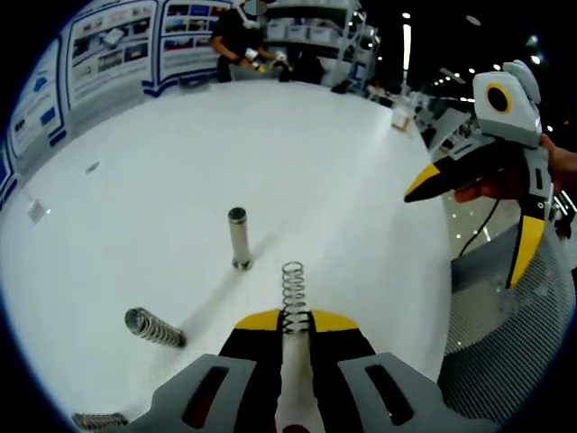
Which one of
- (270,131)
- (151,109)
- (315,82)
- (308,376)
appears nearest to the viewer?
(308,376)

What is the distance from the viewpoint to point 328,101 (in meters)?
0.73

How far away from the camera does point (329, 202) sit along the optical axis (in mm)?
224

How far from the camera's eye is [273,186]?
22.9cm

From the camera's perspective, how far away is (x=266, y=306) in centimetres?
13.1

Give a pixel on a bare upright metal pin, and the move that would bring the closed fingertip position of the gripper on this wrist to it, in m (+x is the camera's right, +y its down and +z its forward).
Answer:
(239, 237), offset (-0.037, -0.048, 0.005)

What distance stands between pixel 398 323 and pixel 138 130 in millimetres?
617

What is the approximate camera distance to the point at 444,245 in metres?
0.20

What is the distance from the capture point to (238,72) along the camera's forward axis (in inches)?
39.63

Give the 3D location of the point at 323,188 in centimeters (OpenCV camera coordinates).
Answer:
(4.1, -4.1, 23.9)

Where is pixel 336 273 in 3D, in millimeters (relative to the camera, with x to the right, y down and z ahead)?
(40, 46, 159)

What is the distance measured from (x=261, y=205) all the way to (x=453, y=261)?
263mm

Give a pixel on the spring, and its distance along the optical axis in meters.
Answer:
(294,289), 0.144 meters

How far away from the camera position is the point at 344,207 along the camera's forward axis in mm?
221

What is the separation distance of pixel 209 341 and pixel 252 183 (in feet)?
0.58

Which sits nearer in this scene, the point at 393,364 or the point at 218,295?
the point at 393,364

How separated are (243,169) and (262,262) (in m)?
0.14

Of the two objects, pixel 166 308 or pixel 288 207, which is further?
pixel 288 207

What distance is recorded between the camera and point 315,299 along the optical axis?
14.0cm
